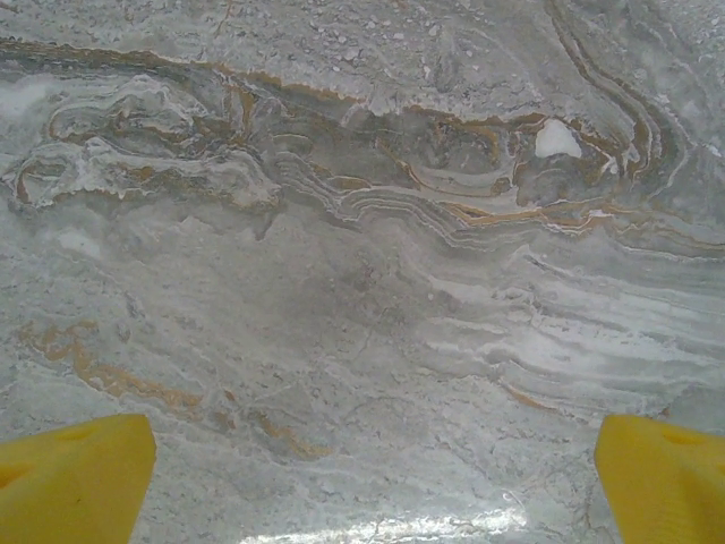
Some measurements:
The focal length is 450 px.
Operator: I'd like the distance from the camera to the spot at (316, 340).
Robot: About 17.7 centimeters.
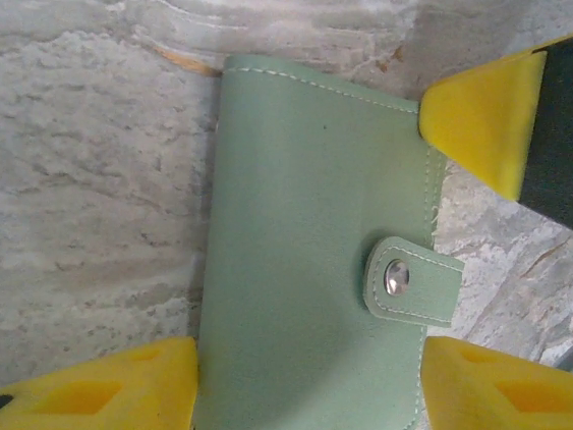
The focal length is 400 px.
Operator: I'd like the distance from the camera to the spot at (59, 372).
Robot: About 7.4 centimeters.
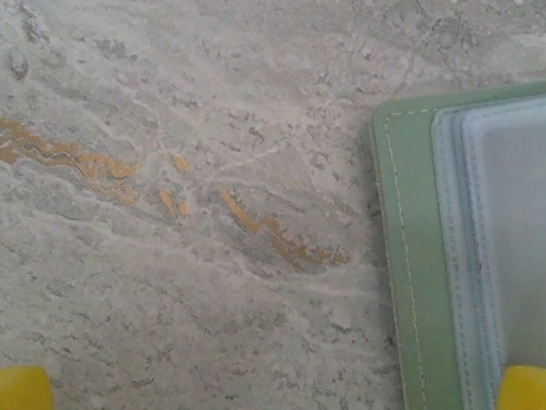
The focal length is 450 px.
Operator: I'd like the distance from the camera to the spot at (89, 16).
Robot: About 11.0 centimeters.
